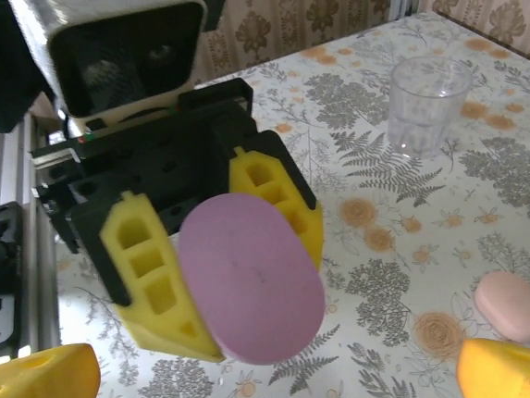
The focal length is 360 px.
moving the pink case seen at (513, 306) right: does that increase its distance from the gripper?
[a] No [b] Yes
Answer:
[b] Yes
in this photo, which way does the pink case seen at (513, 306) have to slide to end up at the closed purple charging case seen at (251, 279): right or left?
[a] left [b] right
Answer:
[a] left
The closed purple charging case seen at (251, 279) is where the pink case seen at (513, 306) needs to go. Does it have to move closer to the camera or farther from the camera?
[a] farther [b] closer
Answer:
[b] closer
